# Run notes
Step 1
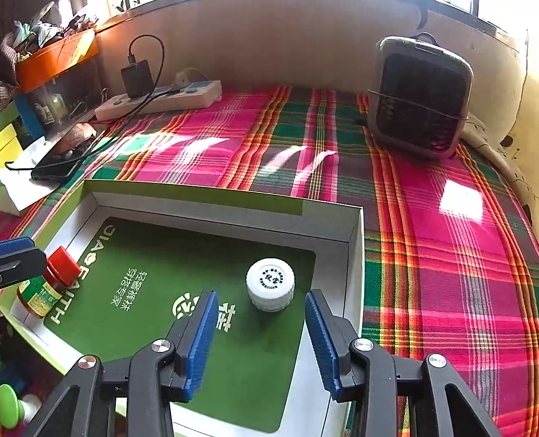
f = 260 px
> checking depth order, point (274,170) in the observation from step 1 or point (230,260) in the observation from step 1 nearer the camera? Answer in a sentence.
Point (230,260) in the observation from step 1 is nearer.
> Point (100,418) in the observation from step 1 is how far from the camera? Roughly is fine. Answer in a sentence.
It's about 0.04 m away.
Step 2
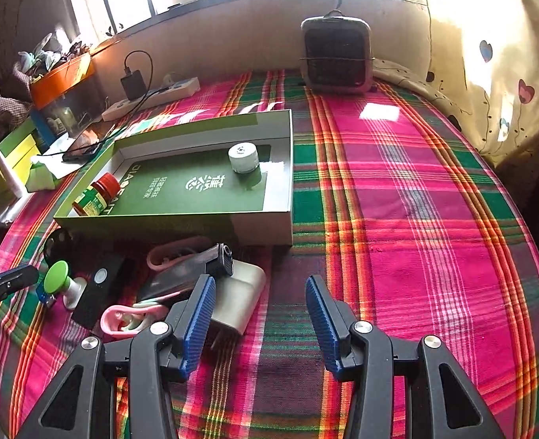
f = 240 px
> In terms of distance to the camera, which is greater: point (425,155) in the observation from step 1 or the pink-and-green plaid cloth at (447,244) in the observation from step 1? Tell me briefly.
Point (425,155) in the observation from step 1, I'd say.
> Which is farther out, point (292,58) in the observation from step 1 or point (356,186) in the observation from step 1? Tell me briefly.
Point (292,58) in the observation from step 1.
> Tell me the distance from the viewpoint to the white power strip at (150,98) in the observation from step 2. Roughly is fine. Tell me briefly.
0.44 m, roughly.
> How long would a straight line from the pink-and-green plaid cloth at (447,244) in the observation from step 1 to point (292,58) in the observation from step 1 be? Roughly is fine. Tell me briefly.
roughly 0.39 m
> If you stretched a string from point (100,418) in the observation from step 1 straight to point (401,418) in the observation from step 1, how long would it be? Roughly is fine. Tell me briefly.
roughly 0.14 m
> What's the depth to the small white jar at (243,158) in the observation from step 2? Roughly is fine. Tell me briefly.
About 0.22 m from the camera.
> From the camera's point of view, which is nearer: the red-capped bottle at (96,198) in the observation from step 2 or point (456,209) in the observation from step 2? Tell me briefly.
Point (456,209) in the observation from step 2, it seems.
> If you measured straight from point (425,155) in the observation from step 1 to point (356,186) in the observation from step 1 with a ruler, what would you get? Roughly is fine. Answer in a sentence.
I get 0.12 m.
